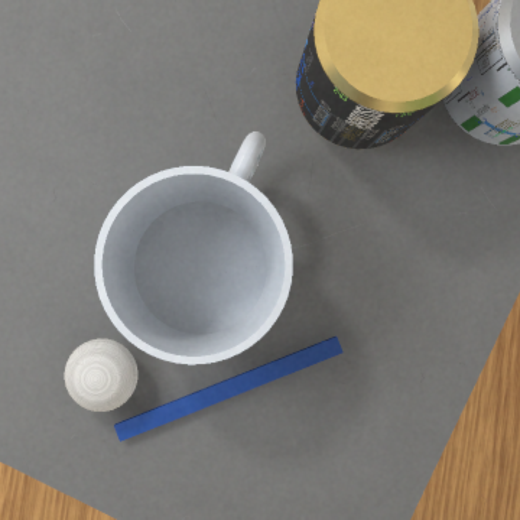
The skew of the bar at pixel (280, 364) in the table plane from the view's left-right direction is 22°.
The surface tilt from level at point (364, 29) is 0°.
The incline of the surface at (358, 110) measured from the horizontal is 89°.
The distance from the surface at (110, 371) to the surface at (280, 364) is 3.8 in.
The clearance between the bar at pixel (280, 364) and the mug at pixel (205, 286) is 0.9 in.
